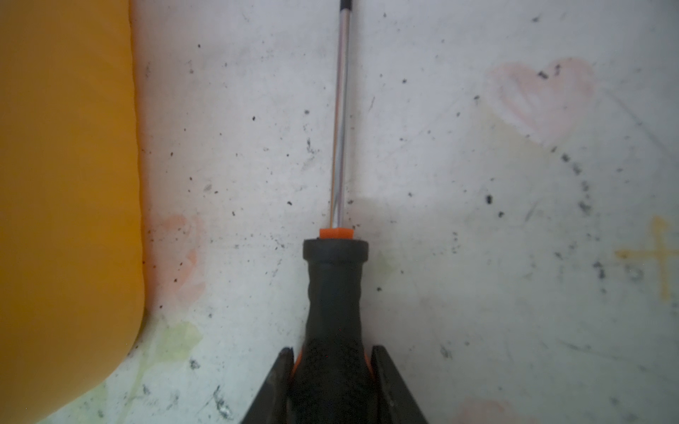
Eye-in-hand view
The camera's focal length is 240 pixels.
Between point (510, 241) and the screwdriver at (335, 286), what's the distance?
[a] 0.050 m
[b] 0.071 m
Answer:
[b] 0.071 m
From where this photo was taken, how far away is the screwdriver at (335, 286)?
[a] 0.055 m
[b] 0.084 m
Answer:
[b] 0.084 m
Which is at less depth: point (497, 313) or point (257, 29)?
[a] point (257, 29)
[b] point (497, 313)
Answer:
[b] point (497, 313)
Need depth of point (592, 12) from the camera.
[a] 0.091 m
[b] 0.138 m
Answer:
[a] 0.091 m
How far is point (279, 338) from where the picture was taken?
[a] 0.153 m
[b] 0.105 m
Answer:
[b] 0.105 m
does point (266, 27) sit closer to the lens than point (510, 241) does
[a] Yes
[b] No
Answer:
[b] No
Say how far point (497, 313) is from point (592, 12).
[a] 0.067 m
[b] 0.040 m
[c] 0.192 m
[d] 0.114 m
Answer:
[d] 0.114 m
